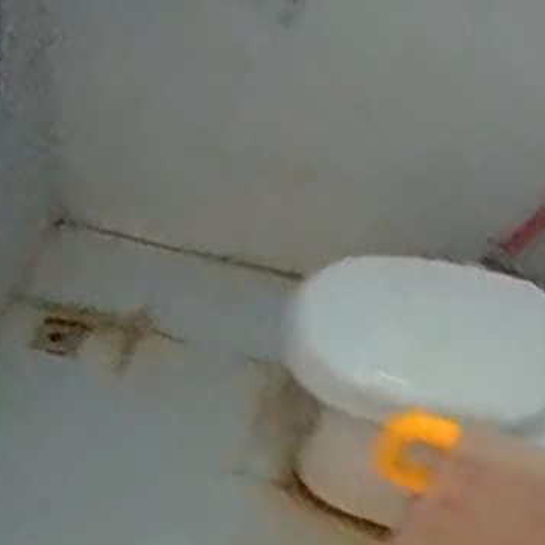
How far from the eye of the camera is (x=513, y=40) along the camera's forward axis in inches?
68.26

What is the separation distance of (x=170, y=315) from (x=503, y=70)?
2.722 ft

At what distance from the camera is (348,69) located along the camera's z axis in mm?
1742

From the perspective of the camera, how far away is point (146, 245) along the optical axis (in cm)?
187.3

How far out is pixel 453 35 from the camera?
1.72 meters

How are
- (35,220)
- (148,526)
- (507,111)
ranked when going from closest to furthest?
1. (148,526)
2. (35,220)
3. (507,111)

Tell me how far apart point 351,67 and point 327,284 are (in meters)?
0.42

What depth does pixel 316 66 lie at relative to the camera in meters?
1.73

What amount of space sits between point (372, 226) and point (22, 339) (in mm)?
786

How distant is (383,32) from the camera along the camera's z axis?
1.70 metres

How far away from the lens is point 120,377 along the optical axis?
1867 millimetres

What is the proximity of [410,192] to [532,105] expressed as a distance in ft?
0.97

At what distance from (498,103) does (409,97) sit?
0.581 feet

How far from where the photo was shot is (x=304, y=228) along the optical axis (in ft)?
6.45

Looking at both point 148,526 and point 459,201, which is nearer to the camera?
point 148,526

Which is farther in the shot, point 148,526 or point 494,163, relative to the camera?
point 494,163

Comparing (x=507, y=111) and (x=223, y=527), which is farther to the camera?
(x=507, y=111)

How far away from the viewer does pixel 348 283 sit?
5.391ft

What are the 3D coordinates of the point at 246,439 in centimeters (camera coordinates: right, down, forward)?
(-5.3, 34.0, 175.1)

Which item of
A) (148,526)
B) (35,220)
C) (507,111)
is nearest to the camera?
(148,526)

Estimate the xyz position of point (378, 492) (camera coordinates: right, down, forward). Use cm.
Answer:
(20.5, 42.6, 167.2)

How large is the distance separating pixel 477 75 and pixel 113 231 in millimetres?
783

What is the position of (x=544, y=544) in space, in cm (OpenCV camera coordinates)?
(31.6, 31.8, 101.9)
